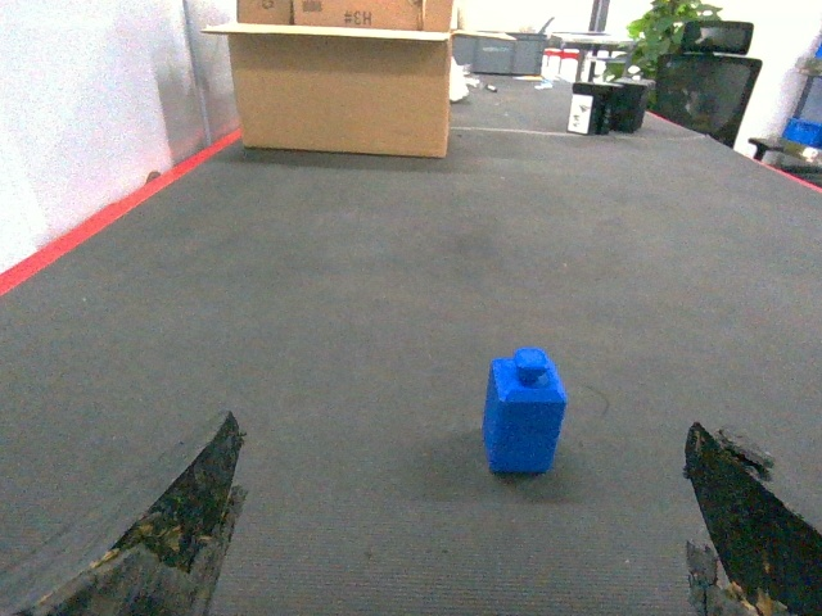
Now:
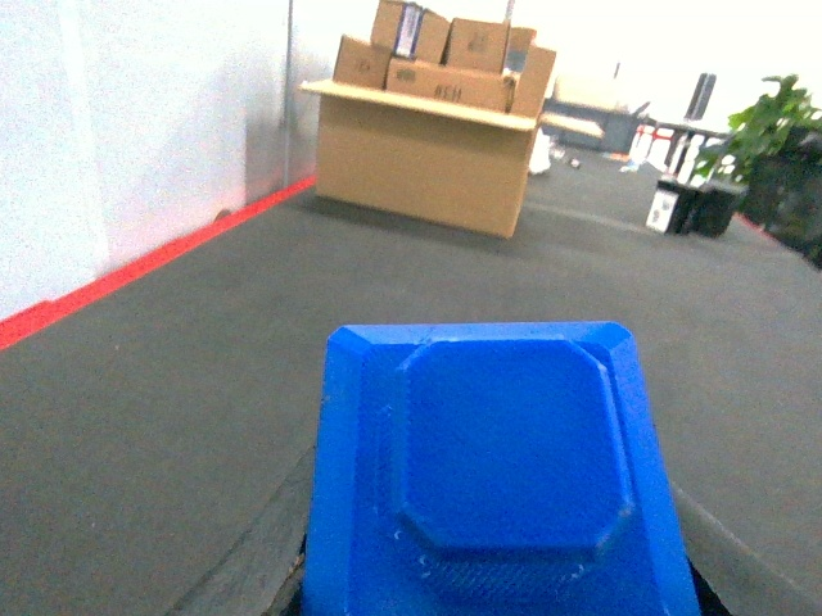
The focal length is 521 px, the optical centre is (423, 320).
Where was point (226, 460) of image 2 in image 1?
[224, 367]
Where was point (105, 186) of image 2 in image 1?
[26, 150]
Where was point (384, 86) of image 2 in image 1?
[292, 21]
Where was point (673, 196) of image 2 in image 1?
[589, 99]
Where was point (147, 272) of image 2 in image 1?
[91, 235]
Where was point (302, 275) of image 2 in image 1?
[250, 215]
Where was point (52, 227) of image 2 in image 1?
out of view
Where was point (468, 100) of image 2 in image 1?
[379, 23]
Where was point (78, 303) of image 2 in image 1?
[29, 272]
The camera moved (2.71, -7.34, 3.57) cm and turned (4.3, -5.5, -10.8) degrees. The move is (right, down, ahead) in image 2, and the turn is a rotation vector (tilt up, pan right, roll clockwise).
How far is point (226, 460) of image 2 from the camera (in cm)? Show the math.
Same point in image 1: (224, 367)
Lens distortion: small
Without the rotation = (224, 367) rotated by (-4.3, 5.5, 10.8) degrees = (269, 372)
Shift in y = 372 - 460 = -88 px
Pixels from centre = 372 - 320 = 52 px
Depth = (focal length * move down - pixels from centre * move ahead) / shift = (521 * (-7.34) - 52 * 3.57) / (-88) = (-3824.14 - 185.64) / (-88) = -4009.78 / (-88) = 45.6 cm
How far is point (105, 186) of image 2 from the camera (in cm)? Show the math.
Same point in image 1: (26, 150)
Lens distortion: small
Without the rotation = (26, 150) rotated by (-4.3, 5.5, 10.8) degrees = (139, 141)
Shift in y = 141 - 186 = -45 px
Pixels from centre = 141 - 320 = -179 px
Depth = (focal length * move down - pixels from centre * move ahead) / shift = (521 * (-7.34) - (-179) * 3.57) / (-45) = (-3824.14 - (-639.03)) / (-45) = -3185.11 / (-45) = 70.8 cm
